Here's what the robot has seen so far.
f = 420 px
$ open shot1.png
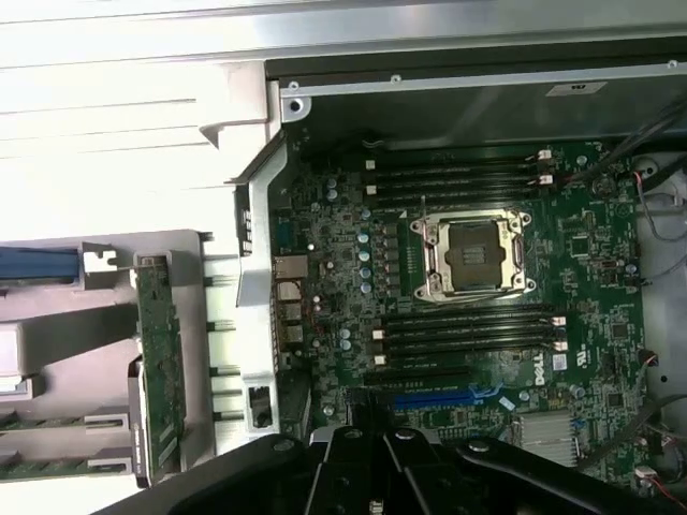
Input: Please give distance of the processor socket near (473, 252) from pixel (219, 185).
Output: 22.6 cm
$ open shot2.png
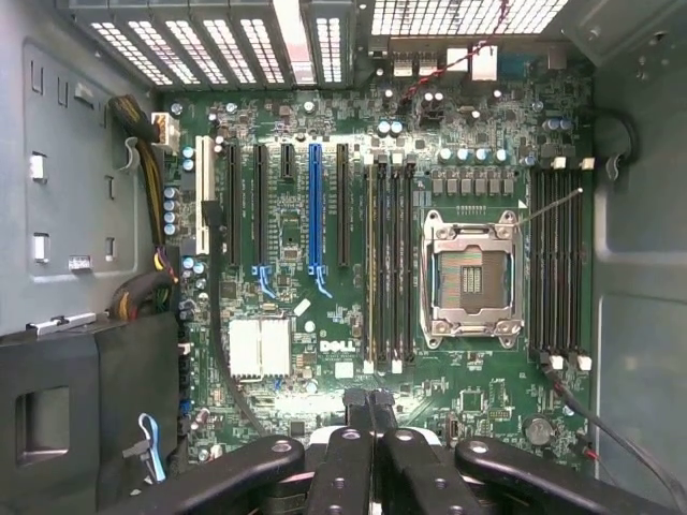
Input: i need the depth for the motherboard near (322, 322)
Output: 31.8 cm
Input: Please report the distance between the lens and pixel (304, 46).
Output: 25.2 cm
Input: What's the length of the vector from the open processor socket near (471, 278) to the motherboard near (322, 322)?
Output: 11.6 cm
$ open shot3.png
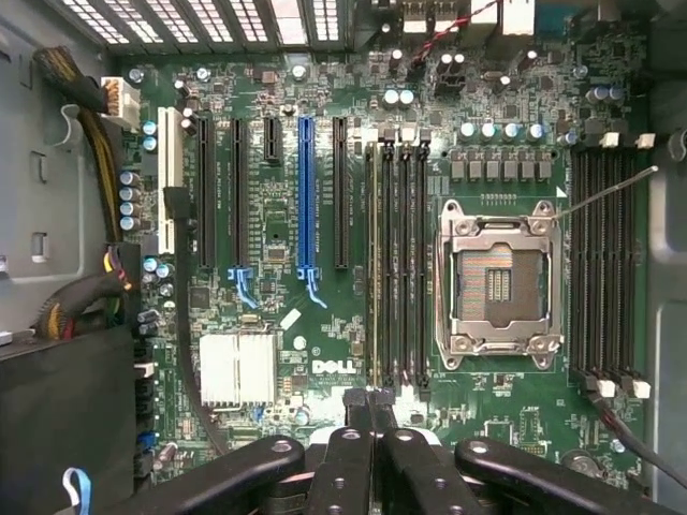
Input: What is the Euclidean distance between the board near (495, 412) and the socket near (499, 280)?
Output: 8.1 cm
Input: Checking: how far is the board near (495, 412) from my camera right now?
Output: 25.8 cm
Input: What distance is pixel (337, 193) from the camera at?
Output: 25.2 cm
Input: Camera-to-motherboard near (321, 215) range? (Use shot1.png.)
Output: 35.4 cm
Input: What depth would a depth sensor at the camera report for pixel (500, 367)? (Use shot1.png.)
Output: 35.4 cm
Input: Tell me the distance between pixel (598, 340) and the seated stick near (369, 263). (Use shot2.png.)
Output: 17.8 cm
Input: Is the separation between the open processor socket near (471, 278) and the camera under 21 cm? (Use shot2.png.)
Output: nope
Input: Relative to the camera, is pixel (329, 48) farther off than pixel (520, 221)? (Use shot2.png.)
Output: nope
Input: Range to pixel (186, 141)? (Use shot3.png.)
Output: 25.8 cm
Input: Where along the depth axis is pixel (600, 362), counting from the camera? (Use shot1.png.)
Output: 35.5 cm
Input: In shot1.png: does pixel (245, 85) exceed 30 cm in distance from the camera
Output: nope
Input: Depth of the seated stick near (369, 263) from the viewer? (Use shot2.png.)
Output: 31.4 cm
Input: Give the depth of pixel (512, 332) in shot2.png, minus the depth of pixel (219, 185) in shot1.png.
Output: -5.9 cm
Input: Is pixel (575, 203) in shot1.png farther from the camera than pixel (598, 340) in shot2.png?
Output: yep
